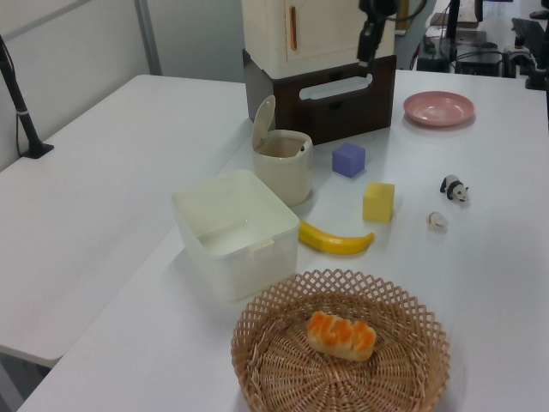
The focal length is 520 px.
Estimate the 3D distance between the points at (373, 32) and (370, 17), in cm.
2.8
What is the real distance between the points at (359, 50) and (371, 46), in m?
0.024
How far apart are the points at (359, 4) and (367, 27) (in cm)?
4.5
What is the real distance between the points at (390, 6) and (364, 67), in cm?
12.3
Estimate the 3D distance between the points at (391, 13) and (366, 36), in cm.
6.5
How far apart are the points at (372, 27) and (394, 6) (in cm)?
5.3
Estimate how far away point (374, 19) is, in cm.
97.7
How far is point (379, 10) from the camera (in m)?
0.966
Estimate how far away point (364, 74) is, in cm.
105.0
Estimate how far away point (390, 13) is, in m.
0.974
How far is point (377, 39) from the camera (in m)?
1.009
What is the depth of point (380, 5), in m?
0.961
